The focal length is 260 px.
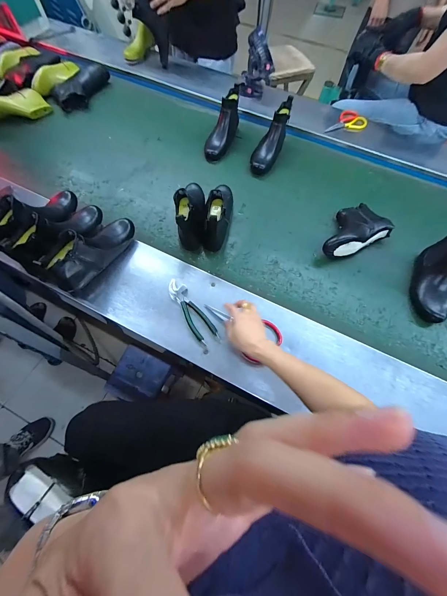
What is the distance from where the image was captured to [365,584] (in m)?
0.125

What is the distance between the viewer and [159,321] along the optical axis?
2.098ft

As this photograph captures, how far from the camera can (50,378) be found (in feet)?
4.390

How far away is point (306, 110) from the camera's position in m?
1.074

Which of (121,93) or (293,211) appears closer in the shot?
(293,211)

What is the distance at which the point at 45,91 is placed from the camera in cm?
106.6

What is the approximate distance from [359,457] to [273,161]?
0.967 metres

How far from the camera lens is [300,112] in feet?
3.510

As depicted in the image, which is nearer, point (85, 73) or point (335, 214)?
point (335, 214)

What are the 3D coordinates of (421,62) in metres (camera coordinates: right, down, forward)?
(0.675, -0.801, 0.869)

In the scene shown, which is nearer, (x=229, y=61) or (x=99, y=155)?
(x=99, y=155)

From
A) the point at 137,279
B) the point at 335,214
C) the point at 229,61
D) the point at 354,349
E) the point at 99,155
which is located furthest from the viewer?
the point at 229,61

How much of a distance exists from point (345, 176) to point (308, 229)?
10.47 inches

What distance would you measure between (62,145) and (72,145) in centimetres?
3.4

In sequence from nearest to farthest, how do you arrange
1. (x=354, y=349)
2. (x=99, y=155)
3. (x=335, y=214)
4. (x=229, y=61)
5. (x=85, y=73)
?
(x=354, y=349)
(x=335, y=214)
(x=99, y=155)
(x=85, y=73)
(x=229, y=61)

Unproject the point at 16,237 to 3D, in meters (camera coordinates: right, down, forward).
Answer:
(-0.475, -0.139, 0.586)

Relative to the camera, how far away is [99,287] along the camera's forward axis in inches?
28.24

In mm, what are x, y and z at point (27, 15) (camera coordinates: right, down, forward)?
(-908, -1307, 1180)

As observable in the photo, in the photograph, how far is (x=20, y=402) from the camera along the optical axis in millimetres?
1272

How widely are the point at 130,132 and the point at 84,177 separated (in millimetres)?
284

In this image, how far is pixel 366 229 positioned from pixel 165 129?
848mm

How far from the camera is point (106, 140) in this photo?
0.986 meters

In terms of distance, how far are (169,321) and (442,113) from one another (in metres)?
1.286
